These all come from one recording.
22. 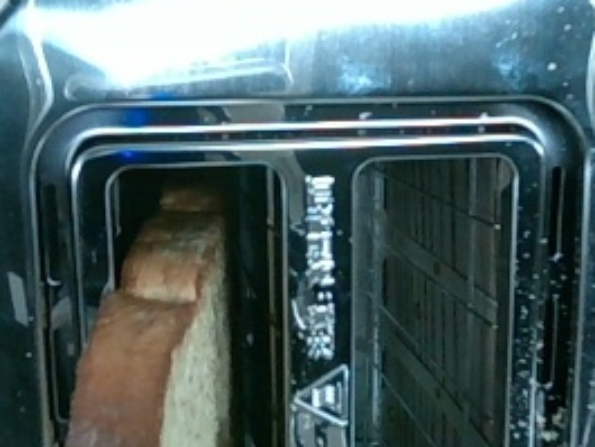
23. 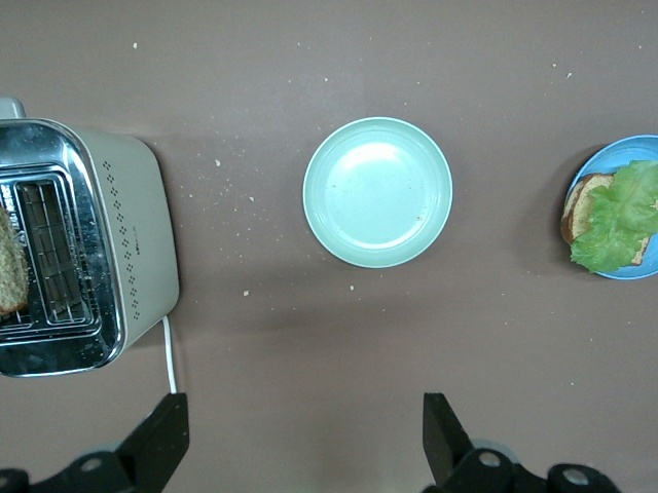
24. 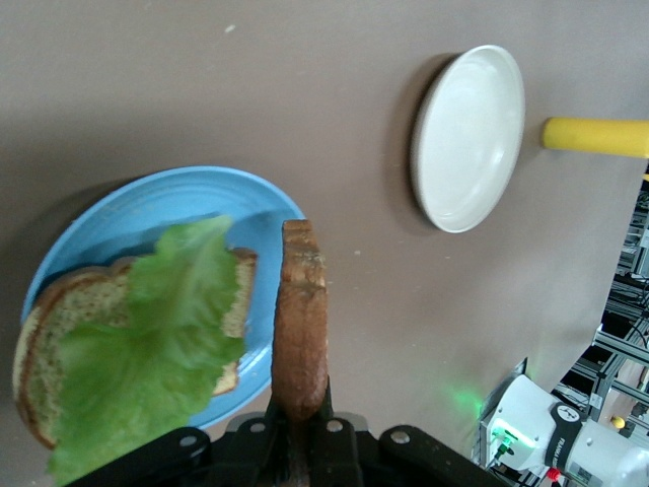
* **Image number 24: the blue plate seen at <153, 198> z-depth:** 25.1 cm
